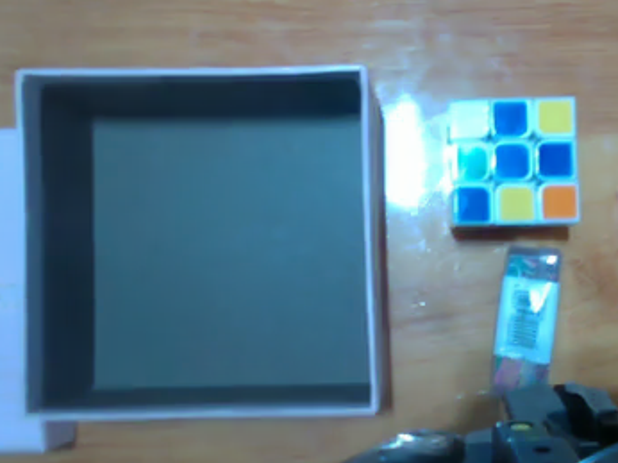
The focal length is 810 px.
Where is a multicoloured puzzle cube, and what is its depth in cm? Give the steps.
Location: (513, 147)
Endpoints: (449, 165), (576, 160)
Apparent size = sqrt((576 - 449)^2 + (165 - 160)^2) = 127 px
Physical size: about 5.4 cm
Depth = focal length * physical size / apparent size = 810 * 5.4 / 127 = 34.4 cm
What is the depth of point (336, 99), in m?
0.391
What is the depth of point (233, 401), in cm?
35.1
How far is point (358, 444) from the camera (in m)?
0.400
